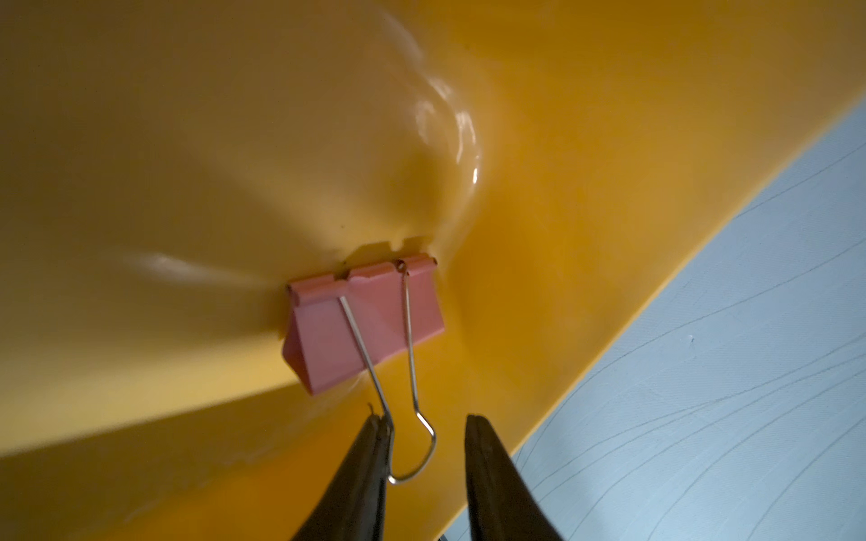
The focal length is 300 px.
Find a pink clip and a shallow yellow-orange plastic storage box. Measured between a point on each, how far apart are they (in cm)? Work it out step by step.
Pink clip: at (320, 348), depth ≈ 8.2 cm
Shallow yellow-orange plastic storage box: at (236, 147), depth ≈ 5.3 cm
Offset in the image plane ≈ 4.1 cm
Depth offset = 8.2 - 5.3 = 2.9 cm
Distance = sqrt(offset in the image plane^2 + depth offset^2) = sqrt(4.1^2 + 2.9^2) = 5.0 cm
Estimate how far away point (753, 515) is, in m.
0.40
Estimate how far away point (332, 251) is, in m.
0.08
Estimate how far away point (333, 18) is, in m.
0.05
